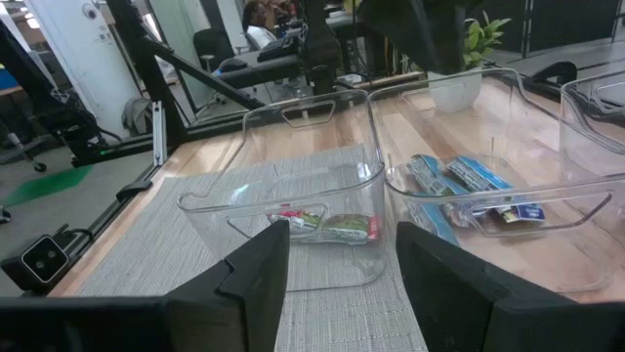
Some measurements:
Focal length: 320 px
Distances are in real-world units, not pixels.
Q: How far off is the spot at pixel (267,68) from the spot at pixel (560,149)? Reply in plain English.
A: The actual distance between the spot at pixel (560,149) and the spot at pixel (267,68) is close to 97.4cm.
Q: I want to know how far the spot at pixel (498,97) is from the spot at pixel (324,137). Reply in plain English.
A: The distance separating the spot at pixel (498,97) and the spot at pixel (324,137) is roughly 33.5cm.
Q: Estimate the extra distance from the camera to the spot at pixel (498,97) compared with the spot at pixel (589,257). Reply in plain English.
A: The front-to-back separation from the spot at pixel (589,257) back to the spot at pixel (498,97) is 32.7cm.
